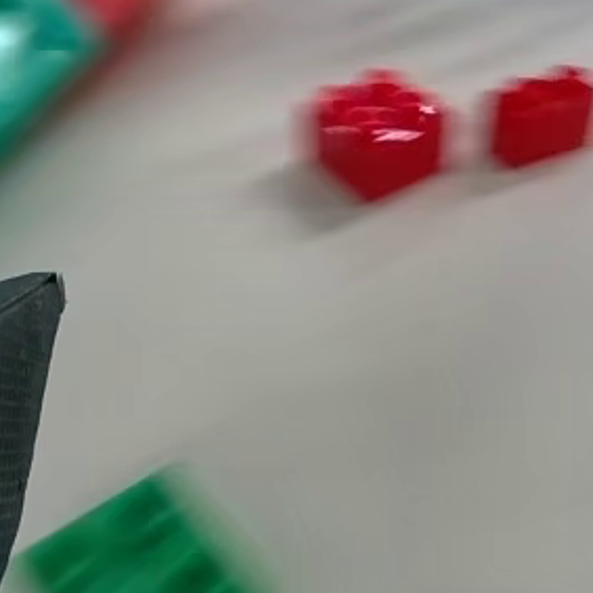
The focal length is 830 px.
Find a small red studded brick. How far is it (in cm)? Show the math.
Location: (374, 126)
Opposite edges: (316, 158), (441, 108)
Size in pixels = √((441 − 316)² + (158 − 108)²) = 135 px
Actual size ≈ 3.9 cm
Depth = focal length × actual size / size in pixels = 830 × 3.9 / 135 = 24.0 cm
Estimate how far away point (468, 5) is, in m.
0.331
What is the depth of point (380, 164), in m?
0.232
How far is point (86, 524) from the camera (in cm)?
13.6
